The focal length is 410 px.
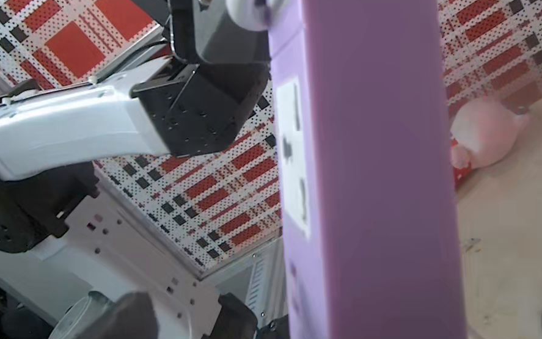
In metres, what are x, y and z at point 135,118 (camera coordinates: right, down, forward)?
(-0.096, -0.038, 0.326)

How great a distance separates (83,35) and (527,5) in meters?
0.732

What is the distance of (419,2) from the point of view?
0.254 feet

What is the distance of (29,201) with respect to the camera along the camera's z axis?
434 mm

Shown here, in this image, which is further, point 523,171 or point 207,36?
point 523,171

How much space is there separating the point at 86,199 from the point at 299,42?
1.432 ft

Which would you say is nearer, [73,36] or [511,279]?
[511,279]

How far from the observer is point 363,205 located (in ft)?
0.273

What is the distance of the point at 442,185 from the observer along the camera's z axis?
0.272ft

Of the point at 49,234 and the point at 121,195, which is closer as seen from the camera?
the point at 49,234

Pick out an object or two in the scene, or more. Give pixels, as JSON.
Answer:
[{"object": "strip", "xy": [364, 110]}]

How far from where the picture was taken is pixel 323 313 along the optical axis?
0.087 m

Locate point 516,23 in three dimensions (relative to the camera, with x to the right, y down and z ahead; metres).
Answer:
(0.408, -0.224, 0.598)

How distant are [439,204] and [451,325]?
2.3cm

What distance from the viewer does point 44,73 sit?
2.491 feet

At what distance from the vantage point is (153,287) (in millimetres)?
491

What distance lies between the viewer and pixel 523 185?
0.526m

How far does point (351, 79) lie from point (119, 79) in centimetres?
30.9
